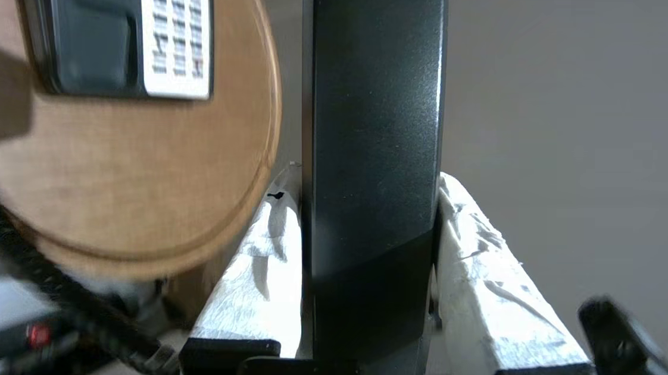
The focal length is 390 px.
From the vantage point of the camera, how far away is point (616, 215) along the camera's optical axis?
2.394 ft

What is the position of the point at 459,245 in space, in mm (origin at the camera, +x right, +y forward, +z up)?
(33, 102, -15)

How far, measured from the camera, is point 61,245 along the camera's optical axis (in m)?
0.29

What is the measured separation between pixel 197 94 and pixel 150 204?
4.58 inches

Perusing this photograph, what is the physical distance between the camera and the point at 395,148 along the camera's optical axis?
0.11 m

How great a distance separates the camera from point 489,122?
2.522 feet

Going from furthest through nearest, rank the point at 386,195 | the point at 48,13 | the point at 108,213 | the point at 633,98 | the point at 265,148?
the point at 633,98 > the point at 265,148 > the point at 108,213 > the point at 48,13 > the point at 386,195

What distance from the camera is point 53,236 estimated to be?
282mm

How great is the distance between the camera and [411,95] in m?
0.11

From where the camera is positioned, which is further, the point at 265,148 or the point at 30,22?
the point at 265,148

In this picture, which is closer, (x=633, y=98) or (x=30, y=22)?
(x=30, y=22)

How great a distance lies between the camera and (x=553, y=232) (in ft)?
2.52

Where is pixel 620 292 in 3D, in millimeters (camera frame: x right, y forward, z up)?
(551, 739, -204)

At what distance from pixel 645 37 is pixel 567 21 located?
0.416 ft

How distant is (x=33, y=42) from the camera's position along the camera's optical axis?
0.876 feet

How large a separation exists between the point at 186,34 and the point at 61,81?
0.402 ft

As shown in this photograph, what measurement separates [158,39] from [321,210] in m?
0.29

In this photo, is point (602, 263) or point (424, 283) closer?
point (424, 283)

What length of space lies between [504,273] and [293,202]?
6.0 centimetres

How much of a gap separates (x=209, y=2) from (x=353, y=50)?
13.05 inches

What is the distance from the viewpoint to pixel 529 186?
771mm

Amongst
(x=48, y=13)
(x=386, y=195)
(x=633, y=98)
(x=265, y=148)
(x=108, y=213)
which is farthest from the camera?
(x=633, y=98)

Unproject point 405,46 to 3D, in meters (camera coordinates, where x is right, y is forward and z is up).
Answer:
(0.019, 0.106, 0.038)
